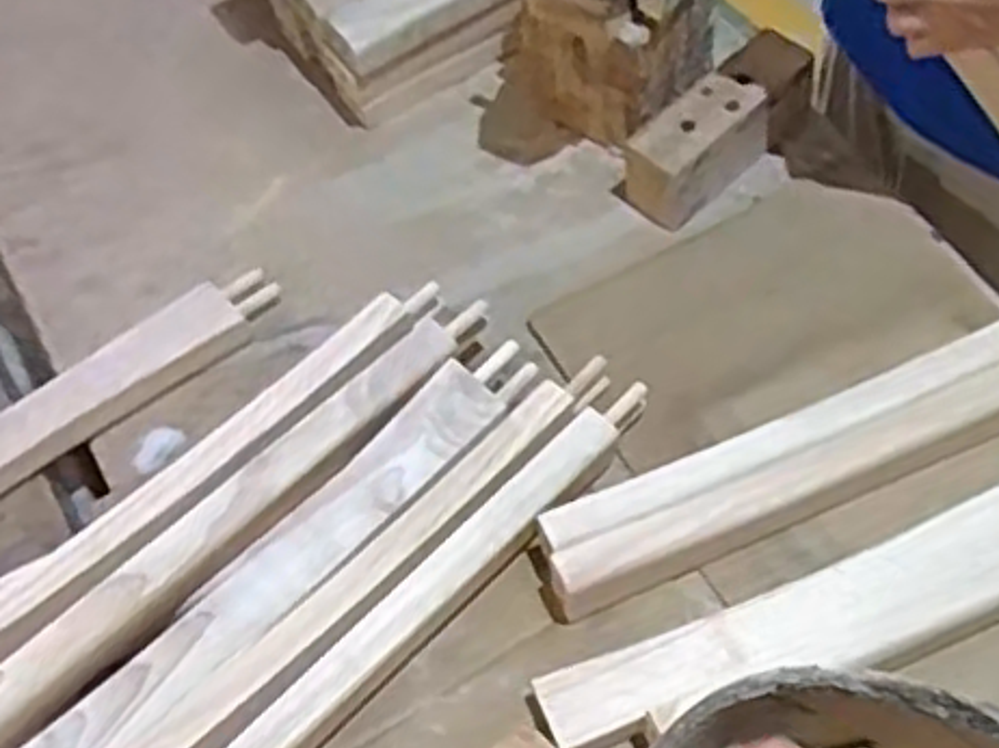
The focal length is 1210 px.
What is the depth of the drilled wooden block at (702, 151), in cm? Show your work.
Endpoints: (632, 207), (763, 88)
Physical size ≈ 13.1 cm
Apparent size = √((763 − 632)² + (207 − 88)²) = 177 px
Depth = focal length × physical size / apparent size = 1210 × 13.1 / 177 = 89.6 cm
